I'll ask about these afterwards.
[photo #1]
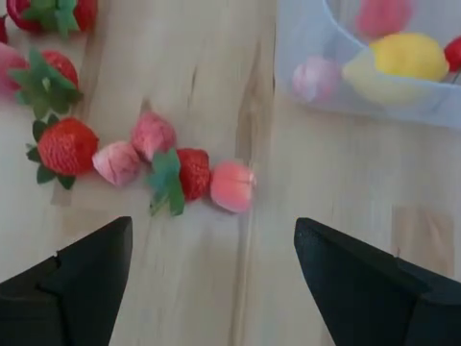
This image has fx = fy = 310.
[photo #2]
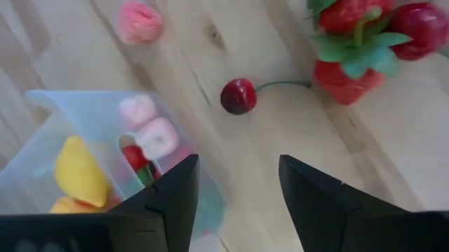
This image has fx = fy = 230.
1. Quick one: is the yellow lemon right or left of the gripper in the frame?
Left
